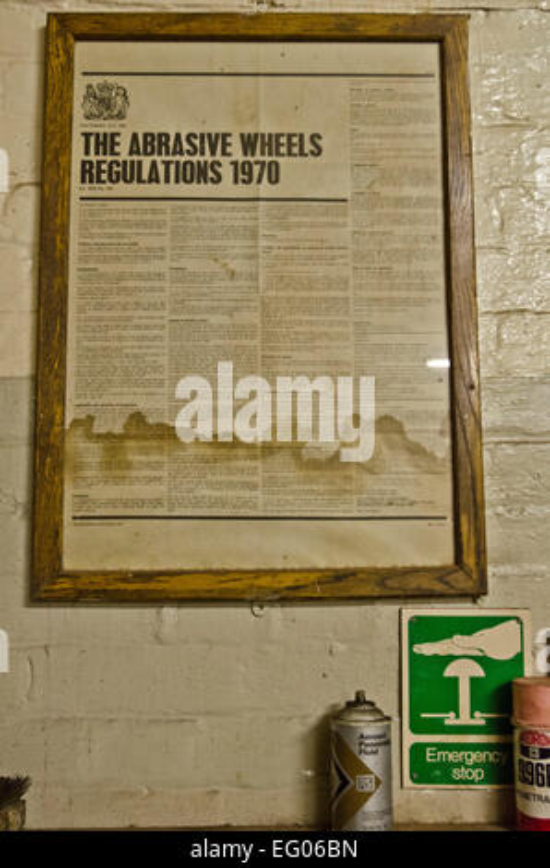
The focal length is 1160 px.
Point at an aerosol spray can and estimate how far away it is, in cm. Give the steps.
Location: (360, 767)
Edges: (360, 691), (362, 830)
Size in the image = √((362 − 360)² + (830 − 691)²) = 139 px
Actual size ≈ 14.8 cm
Depth = focal length × actual size / size in the image = 1160 × 14.8 / 139 = 123.5 cm
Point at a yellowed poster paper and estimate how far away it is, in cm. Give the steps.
Location: (255, 309)
Edges: (255, 43), (259, 567)
Size in the image = √((259 − 255)² + (567 − 43)²) = 524 px
Actual size ≈ 61.2 cm
Depth = focal length × actual size / size in the image = 1160 × 61.2 / 524 = 135.5 cm
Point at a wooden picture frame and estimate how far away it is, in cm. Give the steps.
Location: (458, 318)
Edges: (253, 19), (259, 595)
Size in the image = √((259 − 253)² + (595 − 19)²) = 576 px
Actual size ≈ 66.8 cm
Depth = focal length × actual size / size in the image = 1160 × 66.8 / 576 = 134.5 cm
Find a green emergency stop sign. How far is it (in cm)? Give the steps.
Location: (460, 695)
Edges: (451, 785), (467, 612)
Size in the image = √((467 − 451)² + (785 − 612)²) = 174 px
Actual size ≈ 19.7 cm
Depth = focal length × actual size / size in the image = 1160 × 19.7 / 174 = 131.3 cm
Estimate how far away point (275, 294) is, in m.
1.36
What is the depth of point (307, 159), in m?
1.37
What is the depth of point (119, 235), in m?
1.36
